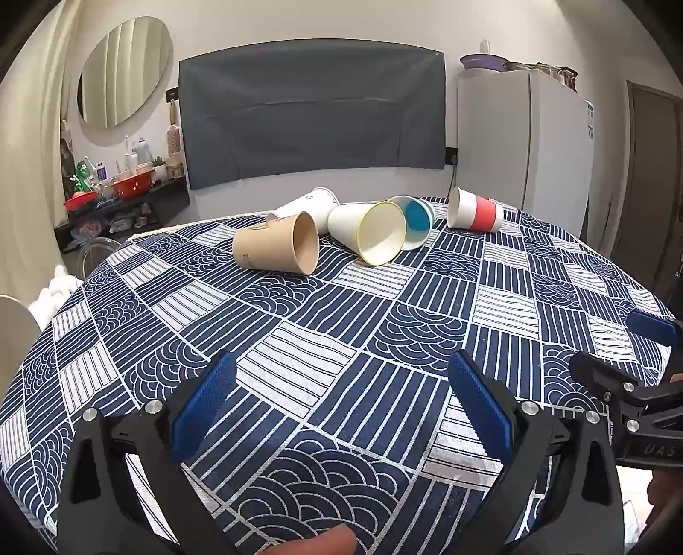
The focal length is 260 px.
Prompt: Quick one: is the brown cup at <278, 249> under 0.04 metres wide?
Response: nope

Prompt: If I'm looking through this camera, how far away is the red-banded cup at <475, 209>?
Response: about 0.379 metres

Prompt: How long is the brown cup at <278, 249> at its longest point?
Response: about 0.103 metres

Prompt: Please compute the straight-line distance between the yellow-rimmed cup at <370, 233> and the patterned tablecloth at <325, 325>.
Response: about 0.139 metres

Prompt: Please identify which of the brown cup at <278, 249> and the yellow-rimmed cup at <370, 233> is nearest the camera.
Response: the brown cup

